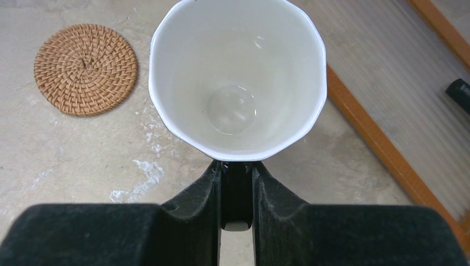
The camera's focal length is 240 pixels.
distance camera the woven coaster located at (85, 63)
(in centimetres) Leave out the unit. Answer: 24.4
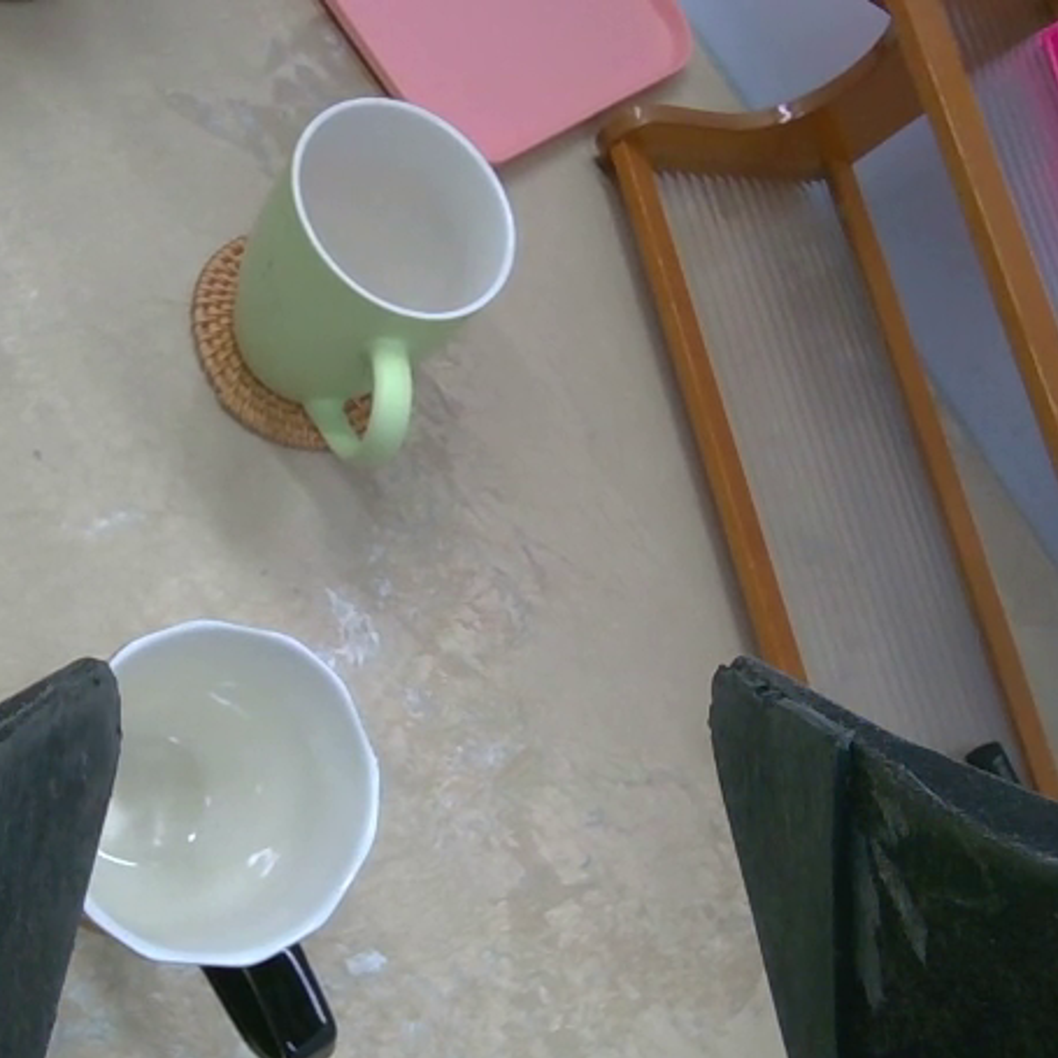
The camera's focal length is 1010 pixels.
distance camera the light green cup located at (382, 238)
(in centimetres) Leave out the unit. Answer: 37.8
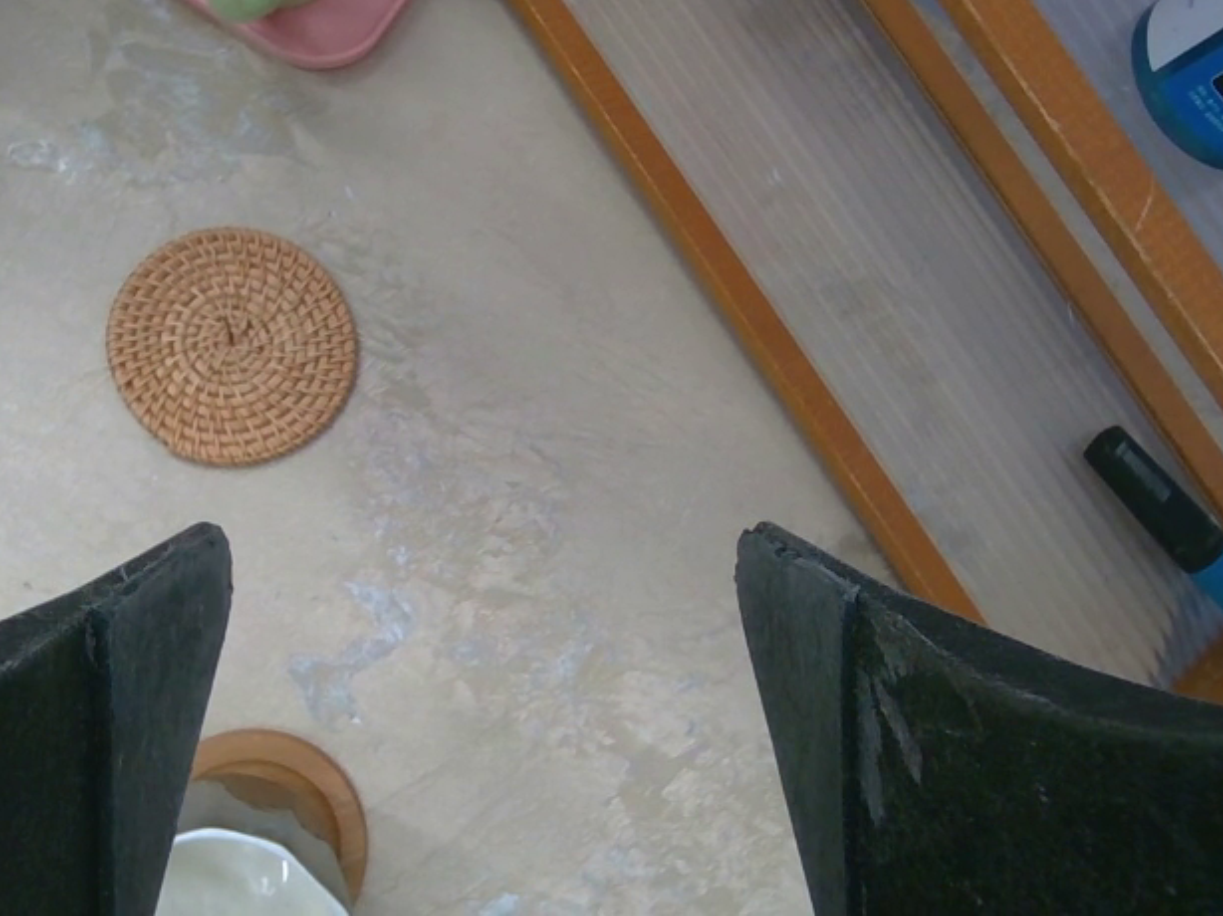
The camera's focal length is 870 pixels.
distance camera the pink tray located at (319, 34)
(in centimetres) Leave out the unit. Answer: 37.9
